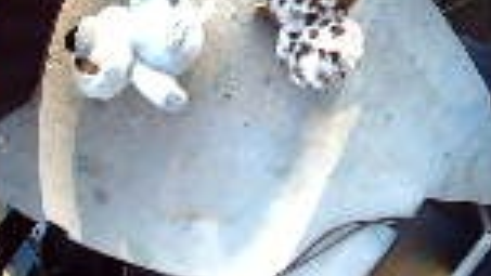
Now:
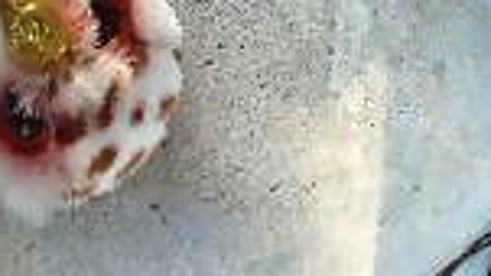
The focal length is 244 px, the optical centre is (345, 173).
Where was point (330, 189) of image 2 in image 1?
[314, 148]
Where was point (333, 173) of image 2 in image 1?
[318, 142]
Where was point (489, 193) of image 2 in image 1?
[398, 193]
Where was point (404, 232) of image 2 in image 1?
[338, 186]
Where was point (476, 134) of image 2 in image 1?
[399, 156]
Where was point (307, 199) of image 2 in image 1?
[303, 148]
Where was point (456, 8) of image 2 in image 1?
[414, 88]
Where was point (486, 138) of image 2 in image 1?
[405, 161]
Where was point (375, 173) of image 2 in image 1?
[336, 150]
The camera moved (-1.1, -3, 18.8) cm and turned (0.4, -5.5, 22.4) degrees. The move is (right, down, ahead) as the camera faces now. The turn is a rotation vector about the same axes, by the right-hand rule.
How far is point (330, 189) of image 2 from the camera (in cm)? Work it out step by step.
In image 1: (314, 148)
Lens distortion: small
Corrected for the turn = (314, 148) rotated by (-0.4, 5.5, -22.4) degrees = (330, 159)
Parallax in y = 159 - 189 = -30 px
Pixels from centre = 159 - 173 = -14 px
Depth = (focal length * move down - pixels from centre * move ahead) / parallax = (244 * (-3) - (-14) * 18.8) / (-30) = (-732 - (-263.2)) / (-30) = -468.8 / (-30) = 15.6 cm
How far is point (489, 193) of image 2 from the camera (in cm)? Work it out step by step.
In image 1: (398, 193)
Lens distortion: too large to triangulate
Depth by eye ~ 24.5 cm
